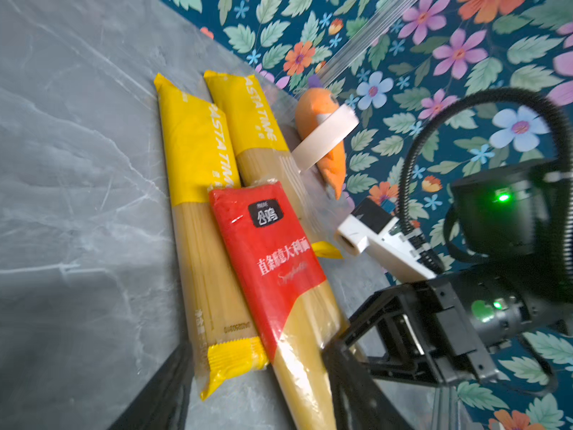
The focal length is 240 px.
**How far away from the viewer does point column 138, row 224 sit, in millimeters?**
Maybe 173mm.

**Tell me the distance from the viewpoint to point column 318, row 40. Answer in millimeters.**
The depth is 614mm.

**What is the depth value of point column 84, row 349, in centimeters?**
11.9cm from the camera.

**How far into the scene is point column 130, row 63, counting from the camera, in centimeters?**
24.5cm.

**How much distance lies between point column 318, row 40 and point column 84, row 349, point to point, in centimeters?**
Roughly 71.1cm.

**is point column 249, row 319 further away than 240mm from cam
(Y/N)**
N

